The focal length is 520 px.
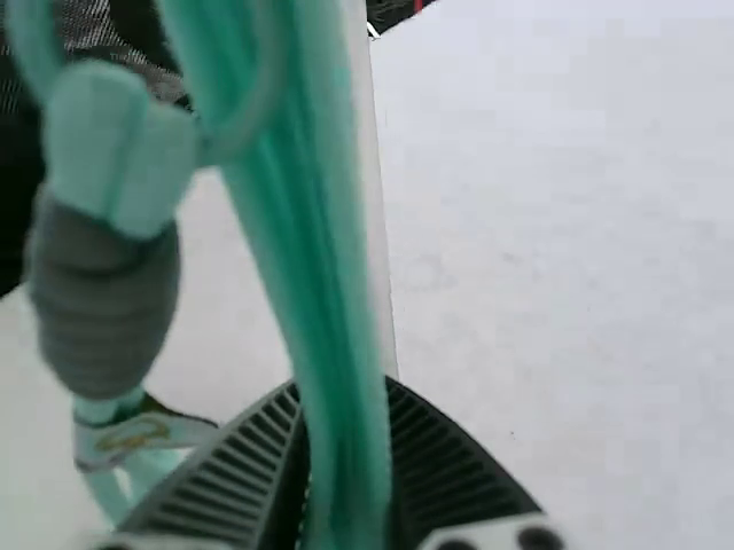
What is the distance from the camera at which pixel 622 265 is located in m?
0.261

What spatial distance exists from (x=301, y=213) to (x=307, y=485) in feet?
0.177

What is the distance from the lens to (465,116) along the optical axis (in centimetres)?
37.5

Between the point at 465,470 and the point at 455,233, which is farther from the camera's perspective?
the point at 455,233

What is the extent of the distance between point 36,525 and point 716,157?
1.413 feet

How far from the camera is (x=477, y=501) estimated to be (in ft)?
0.278

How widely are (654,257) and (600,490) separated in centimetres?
12.0

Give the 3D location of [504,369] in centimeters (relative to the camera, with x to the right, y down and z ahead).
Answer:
(6.6, 4.3, 25.0)

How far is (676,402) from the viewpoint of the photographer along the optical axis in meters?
0.214

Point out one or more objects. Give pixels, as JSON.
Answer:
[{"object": "small label", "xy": [132, 435]}]

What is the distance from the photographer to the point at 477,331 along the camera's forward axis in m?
0.266

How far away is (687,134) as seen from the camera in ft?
1.006

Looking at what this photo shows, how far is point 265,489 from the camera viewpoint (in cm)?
8.7

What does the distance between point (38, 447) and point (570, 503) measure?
30.7cm

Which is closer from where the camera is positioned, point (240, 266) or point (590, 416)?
point (590, 416)

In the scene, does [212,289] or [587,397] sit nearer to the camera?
[587,397]

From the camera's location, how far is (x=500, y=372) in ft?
0.817

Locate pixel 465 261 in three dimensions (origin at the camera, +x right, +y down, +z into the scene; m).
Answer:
(0.056, -0.010, 0.296)
